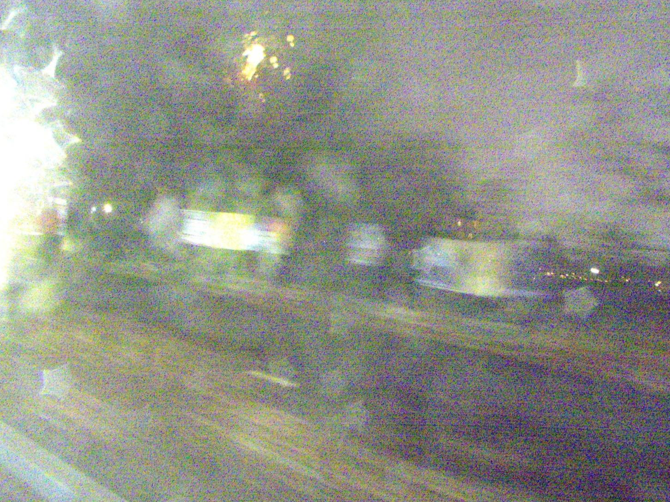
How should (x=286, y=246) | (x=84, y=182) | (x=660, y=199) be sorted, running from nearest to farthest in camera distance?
(x=660, y=199) → (x=286, y=246) → (x=84, y=182)

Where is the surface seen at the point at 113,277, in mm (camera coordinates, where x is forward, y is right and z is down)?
(11867, -5728, 667)

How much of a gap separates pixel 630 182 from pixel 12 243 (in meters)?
9.12

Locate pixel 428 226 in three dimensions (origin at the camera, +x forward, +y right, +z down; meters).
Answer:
(8.93, 1.84, -0.46)

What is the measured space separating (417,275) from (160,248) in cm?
714

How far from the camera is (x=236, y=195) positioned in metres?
11.4

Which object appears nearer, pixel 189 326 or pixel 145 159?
pixel 189 326

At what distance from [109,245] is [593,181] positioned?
12.7 meters

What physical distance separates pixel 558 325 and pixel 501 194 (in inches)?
94.8

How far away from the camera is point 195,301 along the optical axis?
30.2ft

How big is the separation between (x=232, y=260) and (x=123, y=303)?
3.02m

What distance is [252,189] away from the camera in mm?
10636

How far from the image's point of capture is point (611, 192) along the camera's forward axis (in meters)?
7.08

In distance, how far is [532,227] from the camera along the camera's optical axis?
734 cm

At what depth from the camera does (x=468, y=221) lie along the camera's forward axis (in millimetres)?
9638

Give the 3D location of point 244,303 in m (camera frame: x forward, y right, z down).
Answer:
(9.87, -1.95, 1.08)

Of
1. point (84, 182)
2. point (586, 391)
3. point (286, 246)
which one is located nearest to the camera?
point (586, 391)

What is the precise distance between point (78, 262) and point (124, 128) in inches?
172

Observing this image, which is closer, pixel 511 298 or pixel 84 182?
pixel 511 298

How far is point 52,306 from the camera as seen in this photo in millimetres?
7378

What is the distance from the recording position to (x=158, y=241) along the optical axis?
12.6 meters

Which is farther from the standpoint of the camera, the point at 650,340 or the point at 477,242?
the point at 477,242

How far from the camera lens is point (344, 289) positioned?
3.19 m
